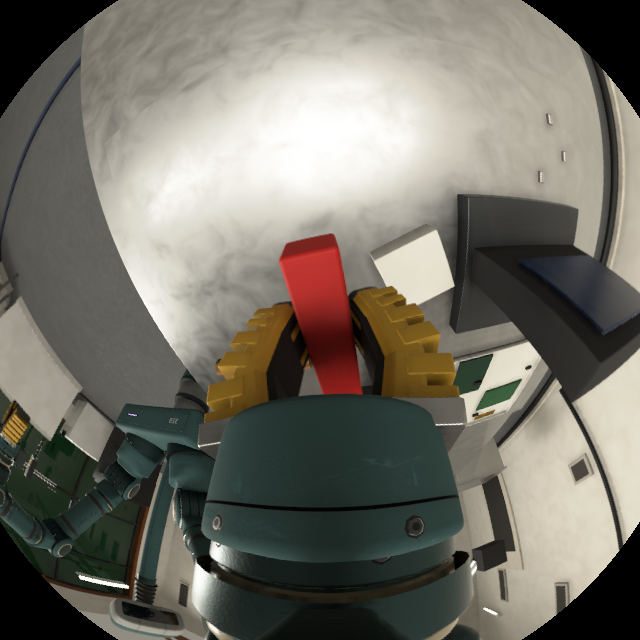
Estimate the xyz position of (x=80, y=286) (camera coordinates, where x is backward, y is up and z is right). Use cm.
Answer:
(-122.8, 30.4, -217.4)

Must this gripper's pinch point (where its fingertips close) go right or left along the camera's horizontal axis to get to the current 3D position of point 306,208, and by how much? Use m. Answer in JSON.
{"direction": "left", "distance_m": 0.021}

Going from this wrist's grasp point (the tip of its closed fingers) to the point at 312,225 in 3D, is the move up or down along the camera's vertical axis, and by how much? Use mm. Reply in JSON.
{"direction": "up", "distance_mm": 125}

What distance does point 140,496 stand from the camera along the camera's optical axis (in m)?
2.459

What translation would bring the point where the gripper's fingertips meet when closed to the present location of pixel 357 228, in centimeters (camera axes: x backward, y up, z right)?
(-15.5, 12.3, 4.3)

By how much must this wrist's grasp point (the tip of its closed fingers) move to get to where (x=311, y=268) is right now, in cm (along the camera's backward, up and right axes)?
(3.2, 2.6, -0.8)

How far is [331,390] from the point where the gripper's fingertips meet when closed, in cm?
3.8

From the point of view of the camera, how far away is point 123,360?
1.752 meters

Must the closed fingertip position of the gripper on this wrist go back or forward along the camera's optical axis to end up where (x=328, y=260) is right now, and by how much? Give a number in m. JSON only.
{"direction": "back", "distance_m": 0.034}

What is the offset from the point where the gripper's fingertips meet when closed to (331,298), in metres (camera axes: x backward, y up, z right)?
(0.024, 0.015, 0.000)

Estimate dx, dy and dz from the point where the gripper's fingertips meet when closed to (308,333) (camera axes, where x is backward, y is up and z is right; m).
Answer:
(0.013, -0.001, -0.010)

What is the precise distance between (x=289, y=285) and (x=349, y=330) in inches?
1.37

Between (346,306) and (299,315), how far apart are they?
2.1 centimetres

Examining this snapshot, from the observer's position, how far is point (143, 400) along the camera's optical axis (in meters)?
2.195

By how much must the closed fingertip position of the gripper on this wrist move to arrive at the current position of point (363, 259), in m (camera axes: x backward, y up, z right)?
(-0.180, 0.088, 0.054)

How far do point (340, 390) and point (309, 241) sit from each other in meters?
0.085

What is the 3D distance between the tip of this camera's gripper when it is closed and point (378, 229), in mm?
209

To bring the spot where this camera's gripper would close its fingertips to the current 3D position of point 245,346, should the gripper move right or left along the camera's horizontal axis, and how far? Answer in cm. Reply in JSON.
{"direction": "left", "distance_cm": 3.7}

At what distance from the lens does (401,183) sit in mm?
234

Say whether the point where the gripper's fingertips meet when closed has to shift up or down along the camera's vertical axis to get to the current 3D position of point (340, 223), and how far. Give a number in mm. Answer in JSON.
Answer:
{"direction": "up", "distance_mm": 127}
